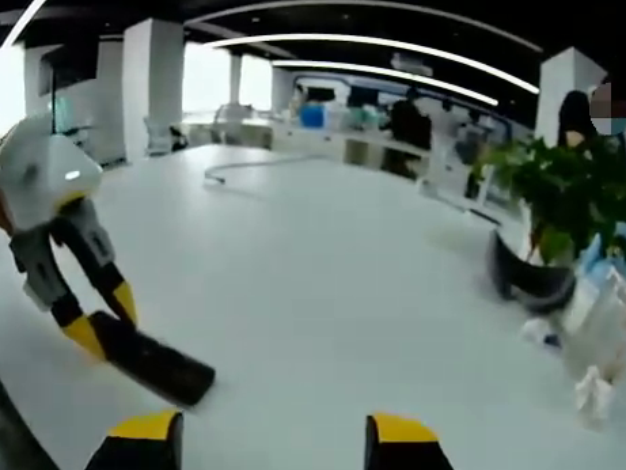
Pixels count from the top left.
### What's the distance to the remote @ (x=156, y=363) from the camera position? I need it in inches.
7.6

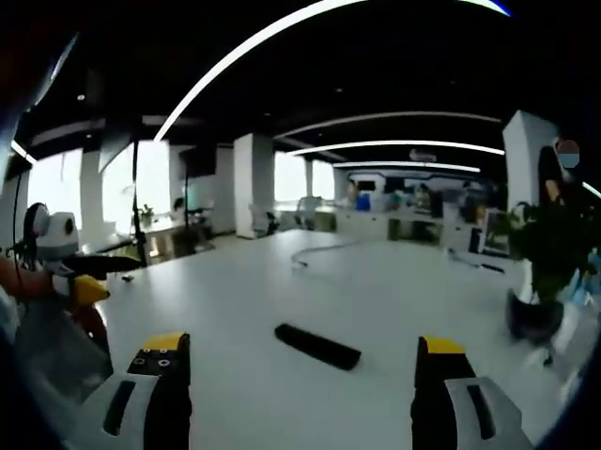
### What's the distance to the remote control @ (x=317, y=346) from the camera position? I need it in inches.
11.0

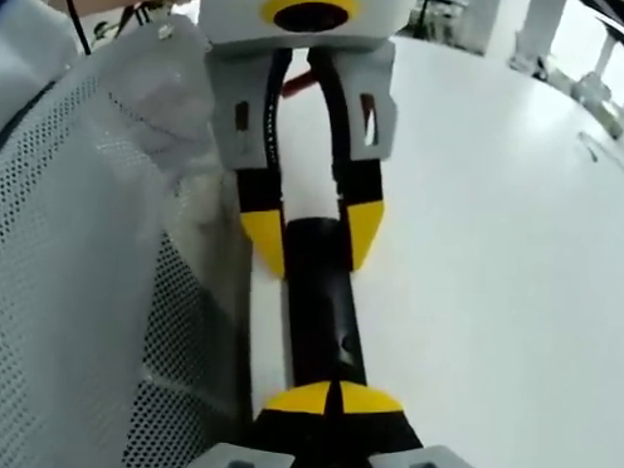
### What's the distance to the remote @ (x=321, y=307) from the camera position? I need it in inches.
5.8

